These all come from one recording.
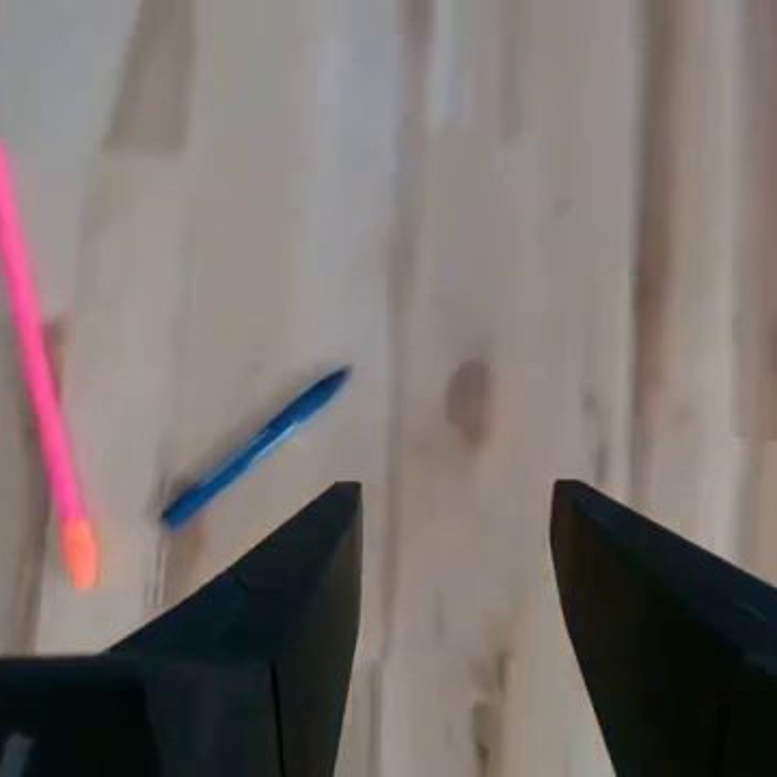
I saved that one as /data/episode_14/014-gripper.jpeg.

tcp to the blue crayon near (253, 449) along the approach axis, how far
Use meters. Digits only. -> 0.145
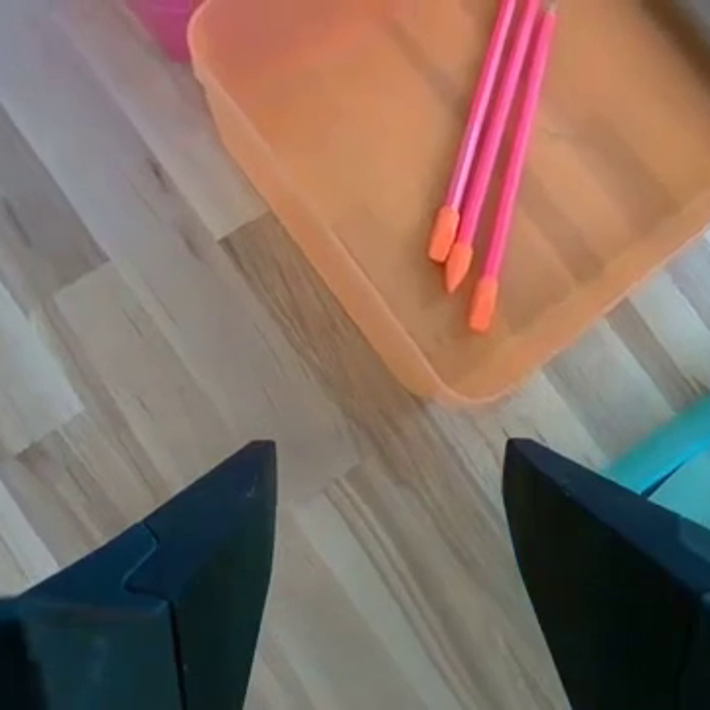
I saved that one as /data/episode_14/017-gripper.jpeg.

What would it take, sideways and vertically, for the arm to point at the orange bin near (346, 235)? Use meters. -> 0.007 to the left; 0.003 up
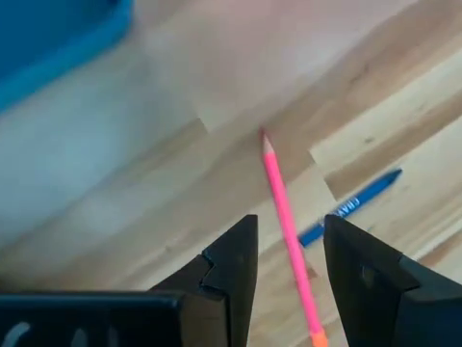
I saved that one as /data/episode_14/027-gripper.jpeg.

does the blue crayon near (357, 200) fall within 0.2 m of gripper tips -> yes
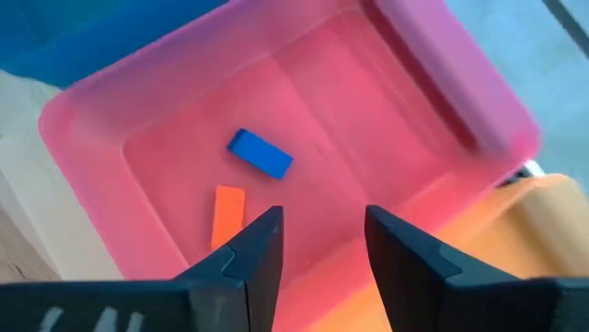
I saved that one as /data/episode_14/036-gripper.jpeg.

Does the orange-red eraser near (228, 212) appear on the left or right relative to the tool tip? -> left
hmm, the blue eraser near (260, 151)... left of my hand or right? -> left
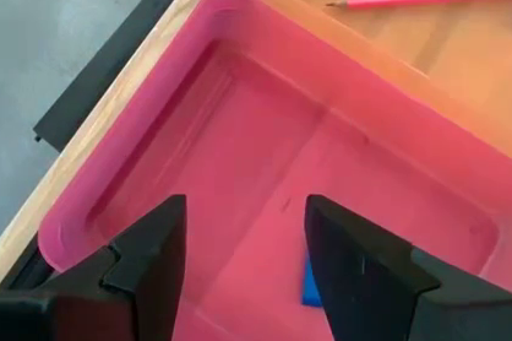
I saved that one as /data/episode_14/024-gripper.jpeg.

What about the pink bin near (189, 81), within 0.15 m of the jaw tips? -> no
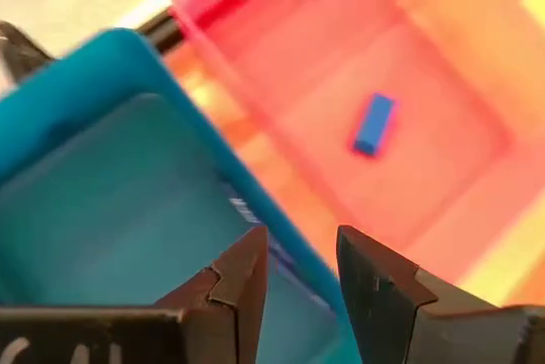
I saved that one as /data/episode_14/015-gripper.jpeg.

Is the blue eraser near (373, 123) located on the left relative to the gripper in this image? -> no
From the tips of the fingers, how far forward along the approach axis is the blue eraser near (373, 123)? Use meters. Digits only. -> 0.159
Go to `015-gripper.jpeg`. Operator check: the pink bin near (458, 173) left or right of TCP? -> right
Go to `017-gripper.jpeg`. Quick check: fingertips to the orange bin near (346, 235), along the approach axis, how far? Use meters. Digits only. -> 0.211
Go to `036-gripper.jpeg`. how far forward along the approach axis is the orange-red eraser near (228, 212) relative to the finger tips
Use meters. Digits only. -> 0.101
